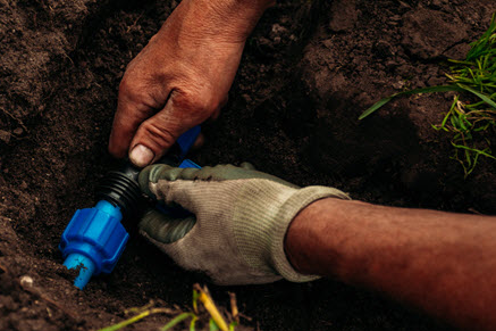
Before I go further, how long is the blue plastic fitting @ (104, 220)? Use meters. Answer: 0.174
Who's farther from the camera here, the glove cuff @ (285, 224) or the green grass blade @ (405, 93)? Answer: green grass blade
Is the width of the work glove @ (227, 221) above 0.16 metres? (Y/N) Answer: N.
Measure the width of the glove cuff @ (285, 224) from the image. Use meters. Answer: 0.075
